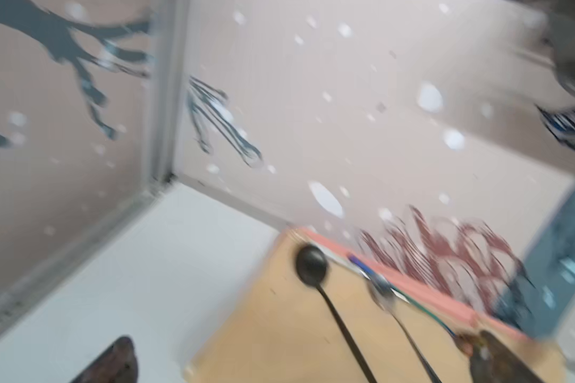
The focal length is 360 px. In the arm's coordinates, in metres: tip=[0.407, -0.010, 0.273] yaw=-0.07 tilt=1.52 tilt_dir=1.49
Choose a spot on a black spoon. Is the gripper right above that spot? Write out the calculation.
Black spoon: pixel (313, 264)
Where the gripper would land: below the image
Error right in the image ≈ 0.086 m
Error up in the image ≈ 0.273 m
Image right, in the arm's axes = (cos(yaw), sin(yaw)) = (cos(-0.07), sin(-0.07)) = (0.998, -0.070)
Image up, in the arm's axes = (-sin(yaw), cos(yaw)) = (0.070, 0.998)
Move = error right × image right + error up × image up = 0.086 × (0.998, -0.070) + 0.273 × (0.070, 0.998) = (0.105, 0.266) m
New position = tip + move = (0.407, -0.010) + (0.105, 0.266) = (0.512, 0.256) m
Distance to move = √(0.105² + 0.266²) = 0.286 m
Lined up (within 0.02 m)? 0.286 ≥ 0.02, so no
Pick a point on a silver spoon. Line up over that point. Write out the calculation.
Silver spoon: pixel (382, 295)
Where the gripper would land: below the image
Error right in the image ≈ 0.182 m
Error up in the image ≈ 0.254 m
Image right, in the arm's axes = (cos(yaw), sin(yaw)) = (cos(-0.07), sin(-0.07)) = (0.998, -0.070)
Image up, in the arm's axes = (-sin(yaw), cos(yaw)) = (0.070, 0.998)
Move = error right × image right + error up × image up = 0.182 × (0.998, -0.070) + 0.254 × (0.070, 0.998) = (0.199, 0.241) m
New position = tip + move = (0.407, -0.010) + (0.199, 0.241) = (0.606, 0.231) m
Distance to move = √(0.199² + 0.241²) = 0.313 m
Lined up already (within 0.02 m)? 0.313 ≥ 0.02, so no
